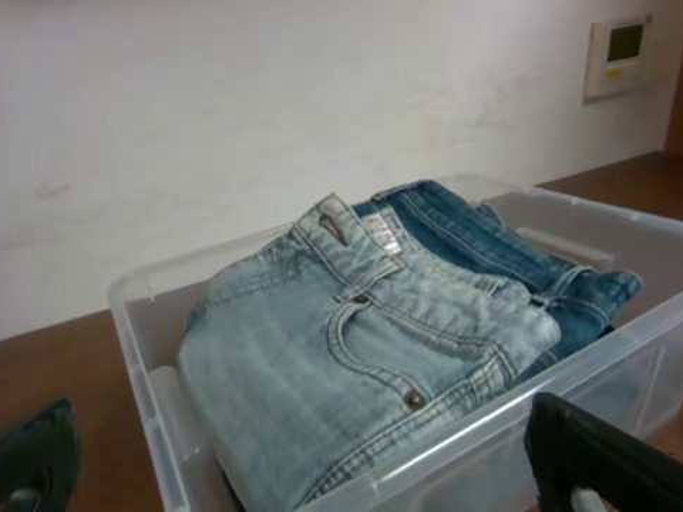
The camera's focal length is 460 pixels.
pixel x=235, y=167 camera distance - 61.7 centimetres
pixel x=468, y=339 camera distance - 25.1 centimetres
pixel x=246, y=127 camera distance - 60.5 centimetres
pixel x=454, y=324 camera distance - 26.8 centimetres
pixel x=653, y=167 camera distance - 90.7 centimetres
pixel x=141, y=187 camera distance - 57.1 centimetres
